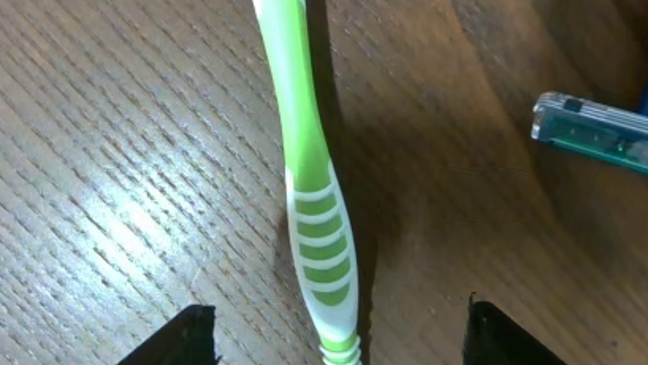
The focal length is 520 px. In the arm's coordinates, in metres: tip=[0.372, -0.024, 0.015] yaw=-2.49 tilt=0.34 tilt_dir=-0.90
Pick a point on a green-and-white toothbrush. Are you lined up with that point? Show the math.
Green-and-white toothbrush: pixel (330, 267)
Spot straight below the gripper: (325, 303)
Offset right in the picture ≈ 0.000 m
Offset up in the picture ≈ 0.007 m
Picture right, in the arm's axes = (cos(yaw), sin(yaw)) = (cos(-2.49), sin(-2.49)) = (-0.795, -0.606)
Picture up, in the arm's axes = (-sin(yaw), cos(yaw)) = (0.606, -0.795)
Move = offset right × picture right + offset up × picture up = 0.000 × (-0.795, -0.606) + 0.007 × (0.606, -0.795) = (0.004, -0.006) m
New position = tip + move = (0.372, -0.024) + (0.004, -0.006) = (0.376, -0.030) m
Length of the move = √(0.004² + (-0.006)²) = 0.007 m
Lined up (within 0.02 m)? 0.007 < 0.02, so yes
